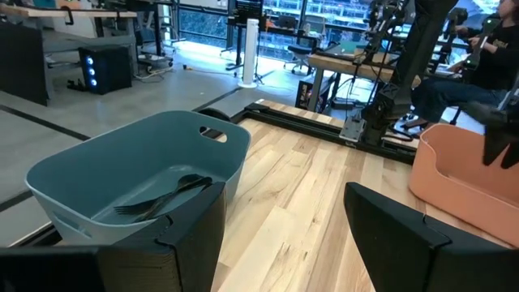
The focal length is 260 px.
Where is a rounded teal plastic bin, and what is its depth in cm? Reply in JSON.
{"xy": [119, 169], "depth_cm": 41.2}
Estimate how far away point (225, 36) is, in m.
4.941
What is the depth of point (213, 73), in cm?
407.4
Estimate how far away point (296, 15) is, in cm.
373.1
